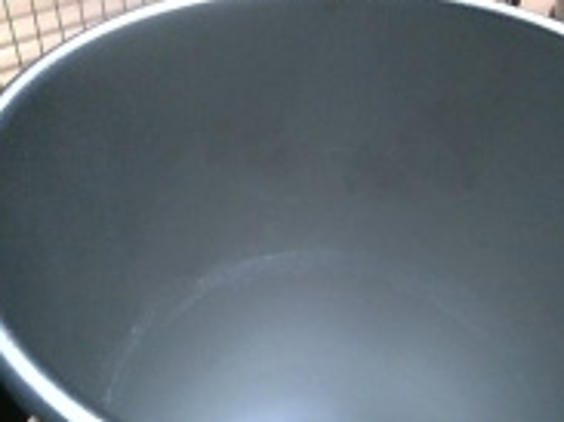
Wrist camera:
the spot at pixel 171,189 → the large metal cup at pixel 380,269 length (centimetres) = 4.2
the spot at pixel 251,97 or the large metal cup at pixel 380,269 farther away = large metal cup at pixel 380,269
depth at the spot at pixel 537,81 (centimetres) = 8.8
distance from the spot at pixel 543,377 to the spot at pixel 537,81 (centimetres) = 4.2
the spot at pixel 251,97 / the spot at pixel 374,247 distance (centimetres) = 3.7
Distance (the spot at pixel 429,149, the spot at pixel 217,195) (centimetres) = 3.3
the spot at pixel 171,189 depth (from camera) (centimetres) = 9.7
